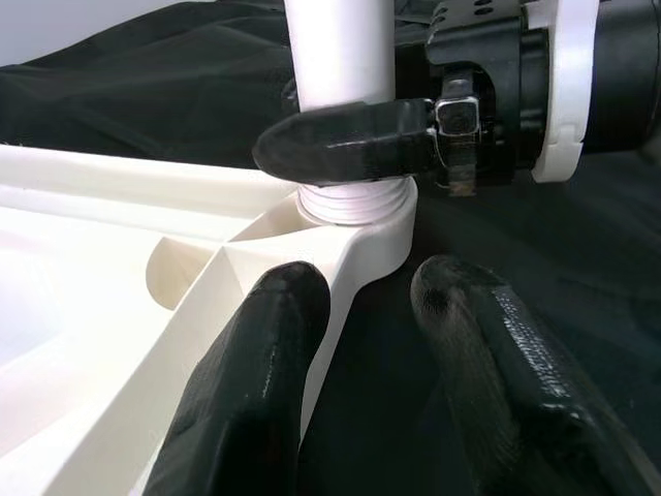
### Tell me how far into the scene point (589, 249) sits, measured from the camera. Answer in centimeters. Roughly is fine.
20 cm

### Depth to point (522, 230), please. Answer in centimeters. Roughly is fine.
21 cm

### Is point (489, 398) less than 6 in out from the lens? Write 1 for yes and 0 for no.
1

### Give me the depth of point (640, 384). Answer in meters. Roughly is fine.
0.15 m

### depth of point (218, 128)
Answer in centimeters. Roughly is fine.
30 cm

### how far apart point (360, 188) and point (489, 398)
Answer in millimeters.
103 mm

